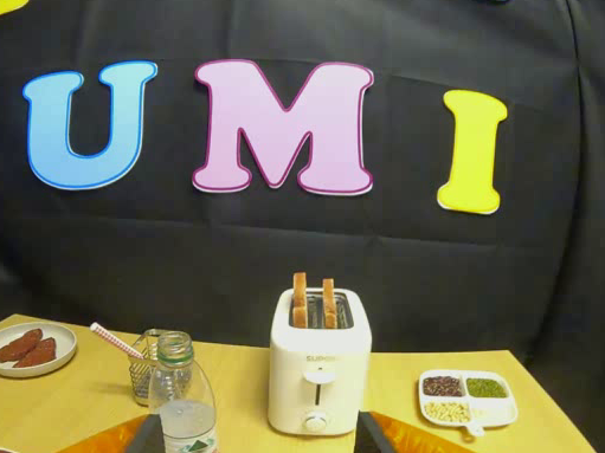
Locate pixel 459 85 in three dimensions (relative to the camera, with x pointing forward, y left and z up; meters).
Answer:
(0.709, -0.329, 0.338)

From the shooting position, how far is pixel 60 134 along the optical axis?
69.7cm

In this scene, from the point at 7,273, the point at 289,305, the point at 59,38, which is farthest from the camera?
the point at 7,273

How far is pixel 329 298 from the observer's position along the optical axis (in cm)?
50.4

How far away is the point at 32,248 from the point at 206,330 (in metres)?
0.466

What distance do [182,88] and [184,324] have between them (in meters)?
0.557

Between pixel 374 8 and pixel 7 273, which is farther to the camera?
pixel 7 273

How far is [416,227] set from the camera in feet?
2.453

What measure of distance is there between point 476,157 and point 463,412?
1.799 feet

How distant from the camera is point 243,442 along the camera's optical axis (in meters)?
0.404

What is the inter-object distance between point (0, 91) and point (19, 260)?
490 mm

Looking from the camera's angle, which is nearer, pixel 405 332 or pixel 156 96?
pixel 156 96

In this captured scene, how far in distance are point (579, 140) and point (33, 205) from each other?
4.197 feet

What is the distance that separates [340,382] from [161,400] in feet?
0.709

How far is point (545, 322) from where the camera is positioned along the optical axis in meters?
0.822

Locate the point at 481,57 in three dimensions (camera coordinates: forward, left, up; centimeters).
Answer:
(70.1, -39.2, 42.5)

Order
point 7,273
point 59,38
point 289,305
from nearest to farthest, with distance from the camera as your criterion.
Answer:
point 289,305 → point 59,38 → point 7,273

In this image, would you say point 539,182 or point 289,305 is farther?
point 539,182

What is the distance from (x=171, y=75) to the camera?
68.8 cm

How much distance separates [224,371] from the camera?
0.585 m

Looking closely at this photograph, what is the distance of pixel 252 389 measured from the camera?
1.767 feet

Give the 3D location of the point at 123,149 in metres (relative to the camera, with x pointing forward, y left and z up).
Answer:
(0.705, 0.351, 0.185)

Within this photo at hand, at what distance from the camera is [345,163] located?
71.6 cm
